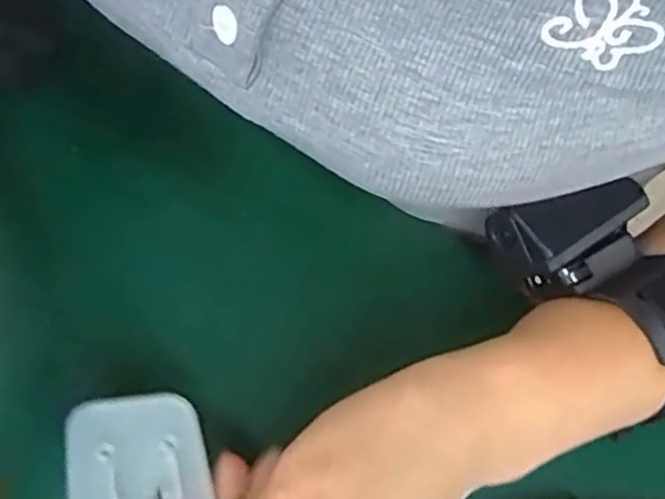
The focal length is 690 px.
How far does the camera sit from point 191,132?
326mm

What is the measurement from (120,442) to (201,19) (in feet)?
0.46

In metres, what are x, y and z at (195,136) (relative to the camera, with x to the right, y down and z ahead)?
(-0.063, -0.053, 0.327)

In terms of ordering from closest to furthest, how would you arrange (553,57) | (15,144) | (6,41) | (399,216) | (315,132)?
(553,57) < (315,132) < (6,41) < (15,144) < (399,216)

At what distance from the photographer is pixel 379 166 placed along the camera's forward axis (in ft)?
0.72

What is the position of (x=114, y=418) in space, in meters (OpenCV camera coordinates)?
(-0.074, 0.058, 0.241)

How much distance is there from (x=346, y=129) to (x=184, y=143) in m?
0.14

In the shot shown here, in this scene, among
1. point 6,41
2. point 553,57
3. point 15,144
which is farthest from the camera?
point 15,144

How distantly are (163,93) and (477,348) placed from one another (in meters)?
0.19

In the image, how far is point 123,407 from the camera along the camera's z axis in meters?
0.24

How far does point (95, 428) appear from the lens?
9.29 inches

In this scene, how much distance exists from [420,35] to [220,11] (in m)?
0.06

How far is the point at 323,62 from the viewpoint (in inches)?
8.11

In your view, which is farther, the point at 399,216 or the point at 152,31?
the point at 399,216

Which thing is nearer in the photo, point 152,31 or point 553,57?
point 553,57

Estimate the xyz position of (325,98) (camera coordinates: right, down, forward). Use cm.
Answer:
(-0.2, -4.7, 21.1)

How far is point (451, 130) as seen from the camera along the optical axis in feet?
0.66

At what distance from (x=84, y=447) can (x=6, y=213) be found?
11.2cm

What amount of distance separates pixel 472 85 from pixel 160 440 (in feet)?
0.52

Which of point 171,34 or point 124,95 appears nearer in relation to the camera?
point 171,34

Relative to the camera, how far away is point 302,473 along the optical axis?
0.20 metres

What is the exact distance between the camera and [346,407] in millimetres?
217

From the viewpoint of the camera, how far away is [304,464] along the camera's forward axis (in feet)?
0.67
